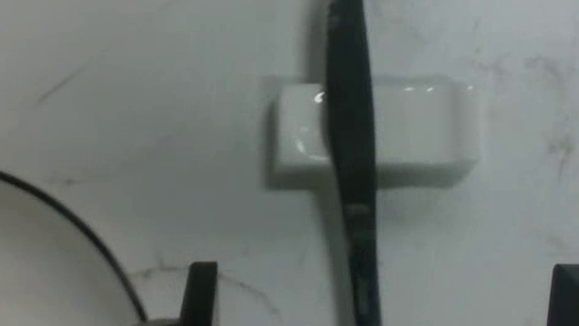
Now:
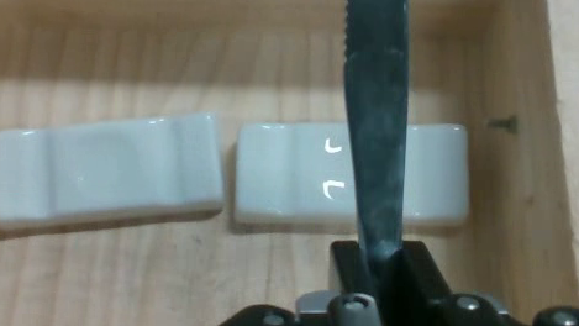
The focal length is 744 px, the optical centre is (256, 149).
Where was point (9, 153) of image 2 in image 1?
out of view
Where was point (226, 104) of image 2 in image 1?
out of view
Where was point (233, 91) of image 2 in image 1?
out of view
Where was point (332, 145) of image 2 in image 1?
out of view
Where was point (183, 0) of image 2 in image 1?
out of view
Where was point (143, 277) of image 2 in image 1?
out of view
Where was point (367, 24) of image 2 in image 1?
moved
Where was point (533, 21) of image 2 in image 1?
out of view
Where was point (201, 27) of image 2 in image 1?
out of view
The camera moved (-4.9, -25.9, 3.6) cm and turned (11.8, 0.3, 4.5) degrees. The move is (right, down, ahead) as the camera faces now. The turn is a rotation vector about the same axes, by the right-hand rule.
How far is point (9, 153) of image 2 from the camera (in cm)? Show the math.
Match in image 1: out of view, so can't triangulate
Depth by eye ≈ 34.4 cm
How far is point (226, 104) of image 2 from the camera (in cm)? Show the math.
Match in image 1: out of view, so can't triangulate
Depth by eye ≈ 36.9 cm
